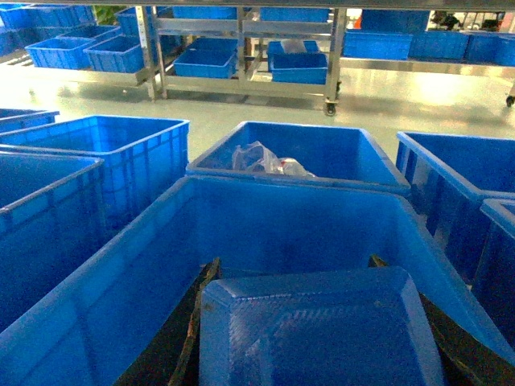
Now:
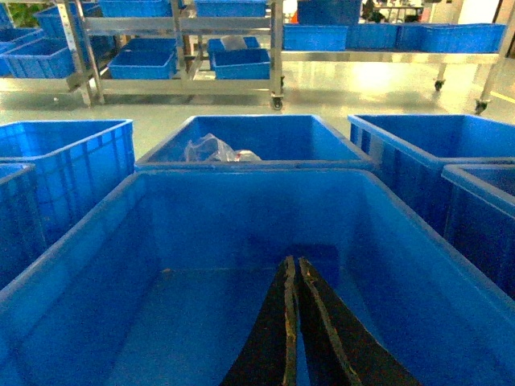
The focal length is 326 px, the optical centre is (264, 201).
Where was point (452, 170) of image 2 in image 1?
[492, 206]
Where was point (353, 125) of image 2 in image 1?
[401, 143]
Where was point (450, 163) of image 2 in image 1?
[492, 197]
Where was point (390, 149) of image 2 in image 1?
[434, 173]
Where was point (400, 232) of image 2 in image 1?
[422, 263]
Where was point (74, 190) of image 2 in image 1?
[133, 183]
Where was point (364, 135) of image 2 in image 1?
[410, 155]
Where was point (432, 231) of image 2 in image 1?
[451, 267]
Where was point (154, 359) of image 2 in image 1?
hidden
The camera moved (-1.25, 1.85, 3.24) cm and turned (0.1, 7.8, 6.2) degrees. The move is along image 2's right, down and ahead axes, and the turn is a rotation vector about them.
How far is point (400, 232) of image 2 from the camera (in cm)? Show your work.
In image 1: (422, 263)
Lens distortion: small
With the camera's turn undone = (422, 263) rotated by (-0.1, -7.8, -6.2) degrees = (376, 246)
Shift in x = 376 - 400 = -24 px
Pixels from centre = 376 - 264 = 112 px
Depth = (focal length * move right - pixels from centre * move ahead) / shift = (326 * (-1.25) - 112 * 3.24) / (-24) = (-407.5 - 362.88) / (-24) = -770.38 / (-24) = 32.1 cm
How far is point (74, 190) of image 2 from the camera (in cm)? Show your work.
In image 1: (133, 183)
Lens distortion: small
With the camera's turn undone = (133, 183) rotated by (-0.1, -7.8, -6.2) degrees = (77, 200)
Shift in y = 200 - 190 = 10 px
Pixels from centre = 200 - 201 = -1 px
Depth = (focal length * move down - pixels from centre * move ahead) / shift = (326 * 1.85 - (-1) * 3.24) / 10 = (603.1 - (-3.24)) / 10 = 606.34 / 10 = 60.6 cm
